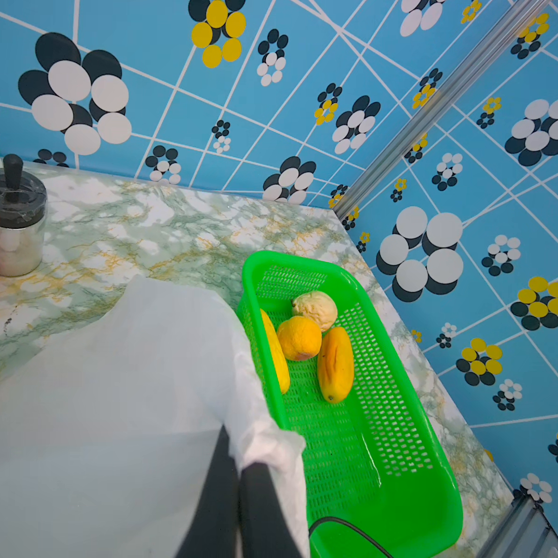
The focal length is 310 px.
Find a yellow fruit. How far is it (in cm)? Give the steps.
Position in the image: (335, 355)
Edge pixels: (317, 364), (353, 364)
Apparent size = 353 - 317 = 36 px
Real size ≈ 5.6 cm
Depth = focal length × real size / apparent size = 310 × 5.6 / 36 = 48.2 cm
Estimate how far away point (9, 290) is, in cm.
37.4
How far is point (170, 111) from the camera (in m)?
0.547
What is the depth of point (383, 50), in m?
0.602
